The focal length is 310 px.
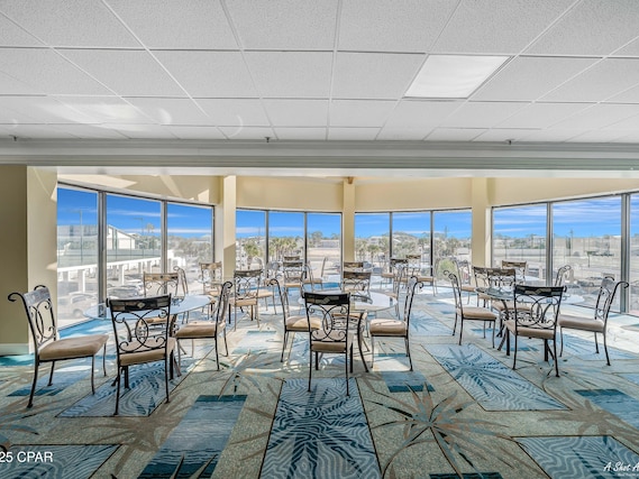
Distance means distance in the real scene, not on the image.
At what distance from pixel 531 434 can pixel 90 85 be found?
16.0 ft

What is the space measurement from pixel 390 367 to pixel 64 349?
3506 millimetres

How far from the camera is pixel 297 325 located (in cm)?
394

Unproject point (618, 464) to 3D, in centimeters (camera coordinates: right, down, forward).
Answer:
(213, 161, 210)

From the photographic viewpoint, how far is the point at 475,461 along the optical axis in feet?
7.16

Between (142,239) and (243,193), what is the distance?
288cm

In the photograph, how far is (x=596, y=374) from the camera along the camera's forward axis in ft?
11.4

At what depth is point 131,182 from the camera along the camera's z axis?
614 centimetres

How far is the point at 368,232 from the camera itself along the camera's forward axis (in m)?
10.2

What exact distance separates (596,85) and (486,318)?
3052 millimetres

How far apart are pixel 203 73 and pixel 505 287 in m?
5.15

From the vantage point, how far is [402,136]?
4222 mm

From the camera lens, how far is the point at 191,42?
223cm

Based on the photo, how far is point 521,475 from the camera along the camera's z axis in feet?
6.71

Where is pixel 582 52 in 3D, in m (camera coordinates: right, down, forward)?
(1.96, -1.40, 2.21)

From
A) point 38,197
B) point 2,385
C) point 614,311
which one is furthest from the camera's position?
point 614,311

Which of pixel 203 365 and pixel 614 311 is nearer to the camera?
pixel 203 365

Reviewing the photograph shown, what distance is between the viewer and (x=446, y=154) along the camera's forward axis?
4497 mm

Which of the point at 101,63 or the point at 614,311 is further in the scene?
the point at 614,311

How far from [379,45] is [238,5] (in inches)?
38.6

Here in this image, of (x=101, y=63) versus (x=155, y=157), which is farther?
(x=155, y=157)

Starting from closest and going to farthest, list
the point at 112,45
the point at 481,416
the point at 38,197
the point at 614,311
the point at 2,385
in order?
the point at 112,45 → the point at 481,416 → the point at 2,385 → the point at 38,197 → the point at 614,311

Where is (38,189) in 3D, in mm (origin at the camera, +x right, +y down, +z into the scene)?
(-4011, -725, 4568)
